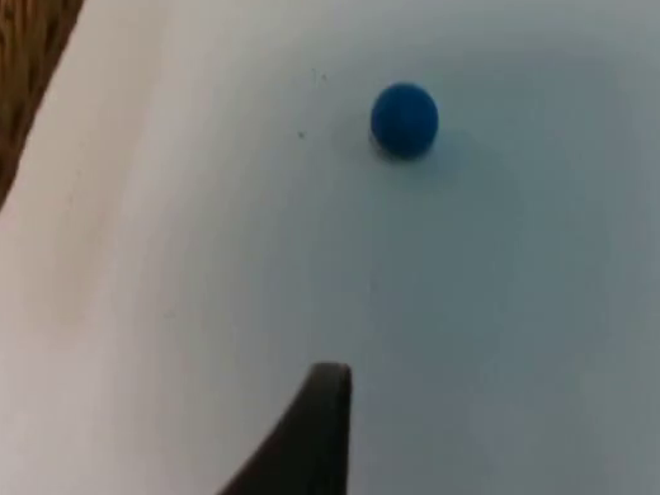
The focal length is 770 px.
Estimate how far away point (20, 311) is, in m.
0.44
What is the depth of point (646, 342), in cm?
39.2
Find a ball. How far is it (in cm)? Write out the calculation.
Position in the image: (404, 121)
Edge pixels: (404, 83), (404, 161)
Span in pixels = 161 − 83 = 78 px
True span ≈ 4.8 cm
Depth = focal length × true span / span in pixels = 770 × 4.8 / 78 = 47.4 cm
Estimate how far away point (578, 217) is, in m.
0.43
